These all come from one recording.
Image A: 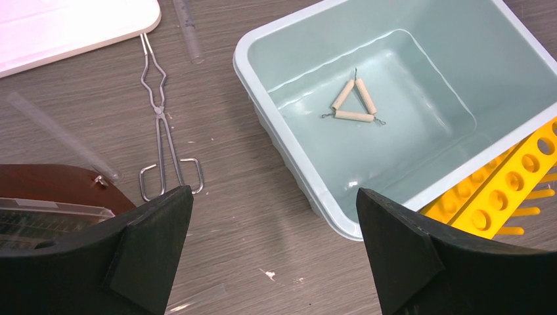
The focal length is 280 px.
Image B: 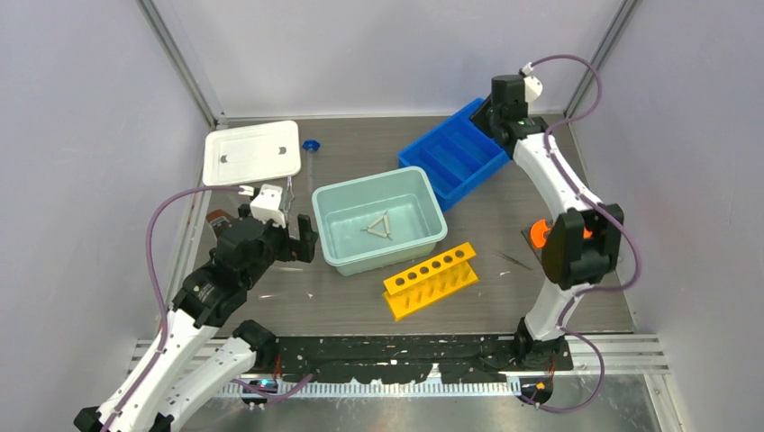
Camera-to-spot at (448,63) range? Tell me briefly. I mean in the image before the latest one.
Maybe 14.8in.
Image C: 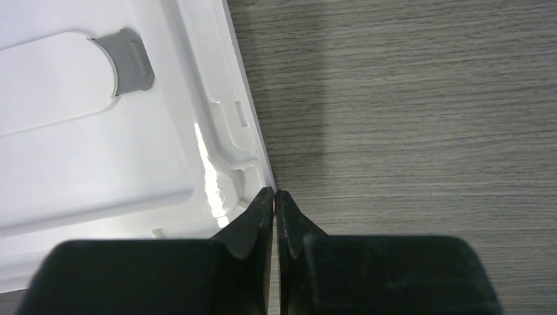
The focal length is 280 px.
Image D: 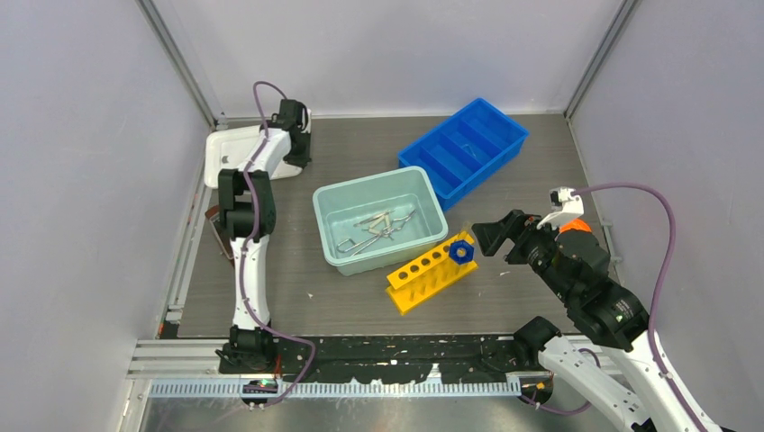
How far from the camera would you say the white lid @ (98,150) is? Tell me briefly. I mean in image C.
The depth is 6.1in.
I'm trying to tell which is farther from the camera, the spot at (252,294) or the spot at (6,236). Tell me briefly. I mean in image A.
I think the spot at (252,294).
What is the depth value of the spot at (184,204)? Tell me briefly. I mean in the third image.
It's about 6.2in away.
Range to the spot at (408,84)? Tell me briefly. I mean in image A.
Somewhere near 16.8in.
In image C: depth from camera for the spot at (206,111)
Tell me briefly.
Somewhere near 5.6in.
